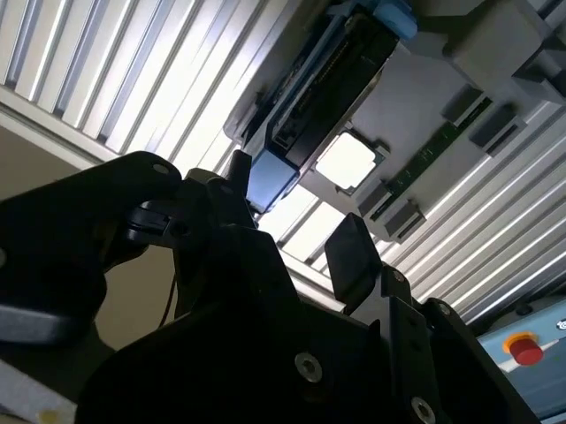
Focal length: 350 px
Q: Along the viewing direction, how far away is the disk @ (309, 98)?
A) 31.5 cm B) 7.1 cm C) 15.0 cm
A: C)
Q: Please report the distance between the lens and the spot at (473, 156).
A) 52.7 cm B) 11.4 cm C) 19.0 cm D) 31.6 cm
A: D)
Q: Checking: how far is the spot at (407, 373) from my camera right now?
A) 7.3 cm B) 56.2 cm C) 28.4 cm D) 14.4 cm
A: A)
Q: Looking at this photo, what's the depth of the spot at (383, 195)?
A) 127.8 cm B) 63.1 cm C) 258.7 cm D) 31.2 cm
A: D)
